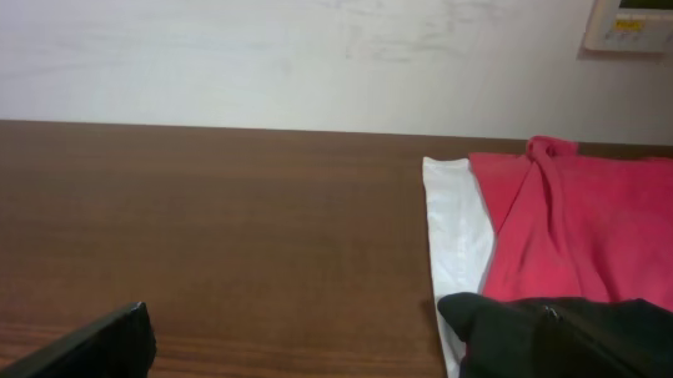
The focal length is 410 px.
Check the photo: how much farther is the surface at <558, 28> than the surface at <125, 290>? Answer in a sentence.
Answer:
The surface at <558, 28> is farther by 206 millimeters.
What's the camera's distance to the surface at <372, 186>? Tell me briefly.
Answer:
About 487 millimeters from the camera.
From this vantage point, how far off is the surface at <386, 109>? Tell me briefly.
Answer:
About 616 millimeters.
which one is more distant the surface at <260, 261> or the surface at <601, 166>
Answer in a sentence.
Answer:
The surface at <601, 166> sits farther back.
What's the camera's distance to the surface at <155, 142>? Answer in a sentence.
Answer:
It's about 579 millimeters away.
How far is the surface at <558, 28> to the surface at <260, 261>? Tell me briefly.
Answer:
Close to 504 millimeters.
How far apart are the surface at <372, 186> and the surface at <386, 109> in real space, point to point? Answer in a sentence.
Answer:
I'd say 178 millimeters.
